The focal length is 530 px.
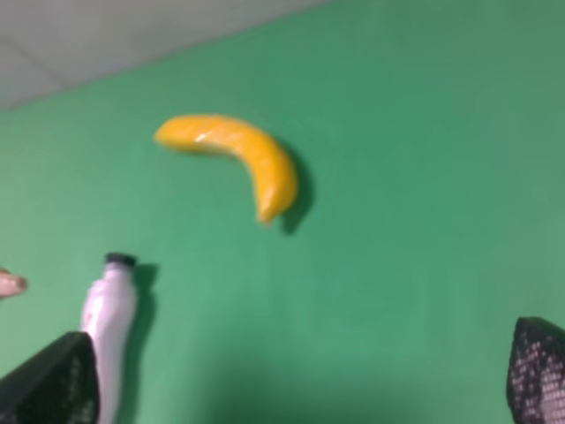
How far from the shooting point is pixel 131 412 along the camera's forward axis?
1.389 ft

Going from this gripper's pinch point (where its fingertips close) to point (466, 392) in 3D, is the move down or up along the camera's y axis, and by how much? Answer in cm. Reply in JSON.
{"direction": "down", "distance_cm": 7.7}

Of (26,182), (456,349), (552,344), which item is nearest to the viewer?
(552,344)

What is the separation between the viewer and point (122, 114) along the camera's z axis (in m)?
0.590

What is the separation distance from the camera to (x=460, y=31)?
447mm

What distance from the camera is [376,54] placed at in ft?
1.552

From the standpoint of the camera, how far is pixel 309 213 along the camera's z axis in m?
0.433

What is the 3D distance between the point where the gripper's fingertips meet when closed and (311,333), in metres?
0.274

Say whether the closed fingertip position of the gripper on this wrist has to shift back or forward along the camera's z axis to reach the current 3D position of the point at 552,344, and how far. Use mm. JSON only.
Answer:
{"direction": "back", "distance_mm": 18}

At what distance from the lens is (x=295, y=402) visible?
1.219ft

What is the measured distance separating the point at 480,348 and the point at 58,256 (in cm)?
40.3

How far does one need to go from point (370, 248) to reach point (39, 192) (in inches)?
15.37

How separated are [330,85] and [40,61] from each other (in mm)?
351

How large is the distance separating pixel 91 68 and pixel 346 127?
0.336 metres

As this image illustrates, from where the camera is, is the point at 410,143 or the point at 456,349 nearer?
the point at 456,349

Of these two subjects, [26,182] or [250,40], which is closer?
[250,40]

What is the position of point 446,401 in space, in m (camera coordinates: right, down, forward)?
(0.102, 0.114, 0.332)

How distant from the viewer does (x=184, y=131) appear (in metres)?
0.498

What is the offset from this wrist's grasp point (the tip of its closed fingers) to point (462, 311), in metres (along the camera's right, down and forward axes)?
(0.114, 0.031, 0.231)

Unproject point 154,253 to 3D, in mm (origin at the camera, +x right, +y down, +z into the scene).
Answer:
(-115, 34, 485)

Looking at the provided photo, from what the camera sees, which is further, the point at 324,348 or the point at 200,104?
the point at 200,104

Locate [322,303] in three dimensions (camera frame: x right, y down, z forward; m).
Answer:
(0.031, 0.064, 0.394)

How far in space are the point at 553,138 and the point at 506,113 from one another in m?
0.039

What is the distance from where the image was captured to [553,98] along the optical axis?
1.271 feet

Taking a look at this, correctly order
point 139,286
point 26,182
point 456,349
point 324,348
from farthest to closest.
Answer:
point 26,182, point 139,286, point 324,348, point 456,349

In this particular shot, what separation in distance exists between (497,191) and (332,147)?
13.8cm

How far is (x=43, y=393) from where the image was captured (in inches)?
3.70
